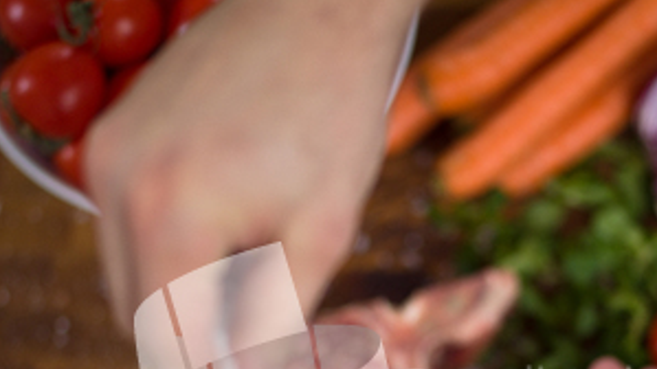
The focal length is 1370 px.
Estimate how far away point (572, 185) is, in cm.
67.5
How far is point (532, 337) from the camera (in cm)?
67.4
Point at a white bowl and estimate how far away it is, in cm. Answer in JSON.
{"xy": [1, 132], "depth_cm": 56.5}
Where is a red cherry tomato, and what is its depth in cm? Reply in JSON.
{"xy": [56, 88], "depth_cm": 54.5}
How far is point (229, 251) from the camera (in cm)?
49.4
